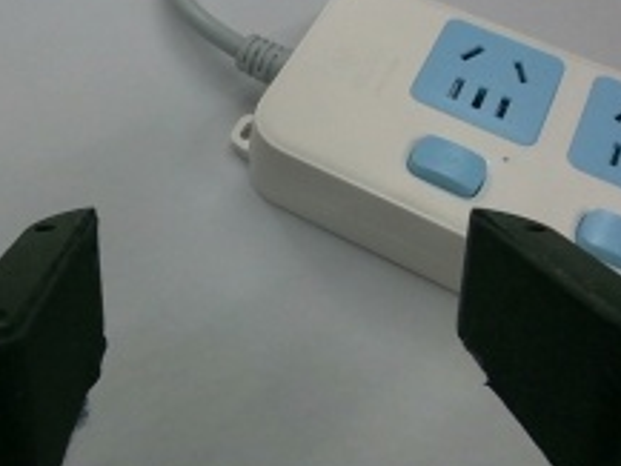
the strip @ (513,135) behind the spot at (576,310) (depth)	9.0 cm
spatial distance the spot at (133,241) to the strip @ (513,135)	10.7 cm
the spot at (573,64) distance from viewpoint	18.6 cm
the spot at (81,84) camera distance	19.3 cm
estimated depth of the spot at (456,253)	16.0 cm
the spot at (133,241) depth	17.1 cm
